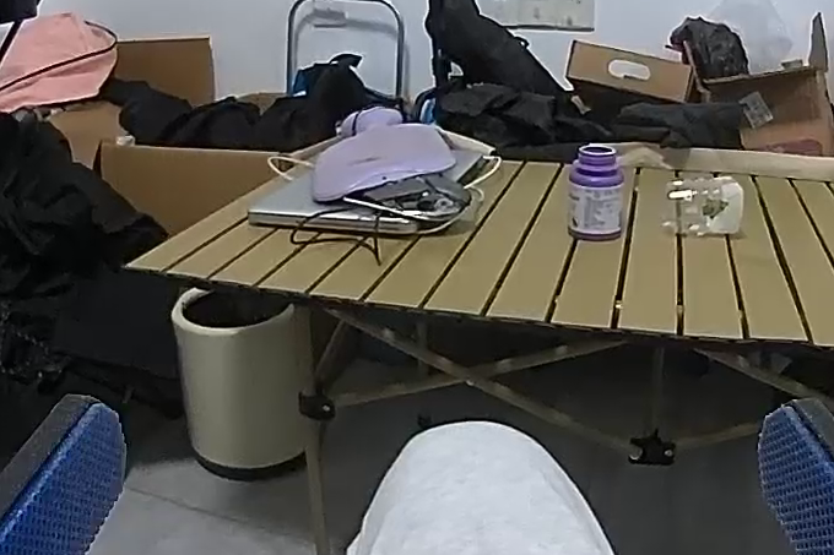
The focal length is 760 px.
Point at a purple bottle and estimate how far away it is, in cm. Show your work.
Position in the image: (595, 195)
Opposite edges: (596, 145), (596, 239)
Size in the image = 239 - 145 = 94 px
Physical size ≈ 10.4 cm
Depth = focal length * physical size / size in the image = 760 * 10.4 / 94 = 84.1 cm
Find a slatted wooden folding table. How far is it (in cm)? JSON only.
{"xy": [813, 262], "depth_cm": 73.7}
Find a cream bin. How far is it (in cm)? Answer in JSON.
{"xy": [243, 385], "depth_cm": 107.9}
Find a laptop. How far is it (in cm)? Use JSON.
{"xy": [308, 213], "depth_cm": 87.7}
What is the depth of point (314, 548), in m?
0.99
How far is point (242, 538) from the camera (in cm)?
100.5
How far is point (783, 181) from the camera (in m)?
1.02
